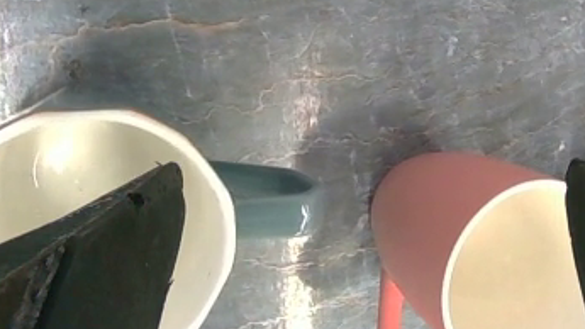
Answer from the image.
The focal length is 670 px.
To bring the whitish mug at <34, 197> into the middle of the view after focusing on the pink mug at <499, 272>, should I tell the operator to pan left or right? Answer: Left
If the pink mug at <499, 272> were pushed straight away from the whitish mug at <34, 197>, which way would it move from the camera's view, left or right? Answer: Right
